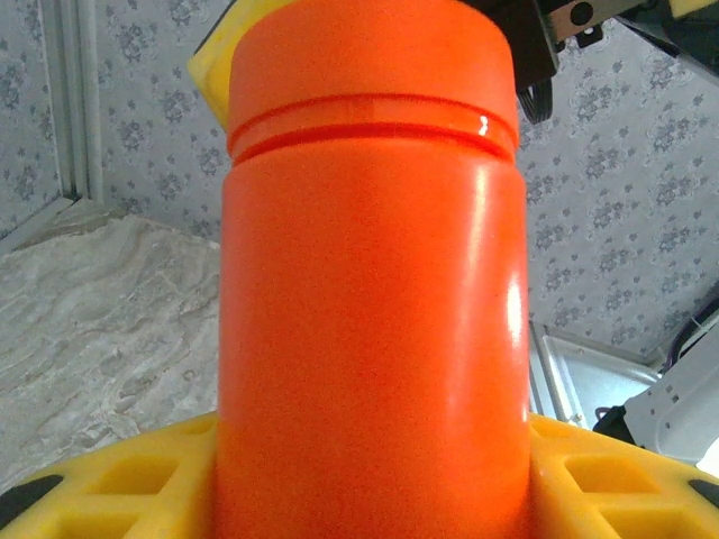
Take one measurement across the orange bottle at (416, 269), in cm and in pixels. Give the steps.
Real size ≈ 4.5 cm
Edges: (221, 269), (526, 269)
Apparent size = 526 - 221 = 305 px
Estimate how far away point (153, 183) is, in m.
0.680
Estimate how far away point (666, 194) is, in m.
0.628
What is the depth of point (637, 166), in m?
0.607
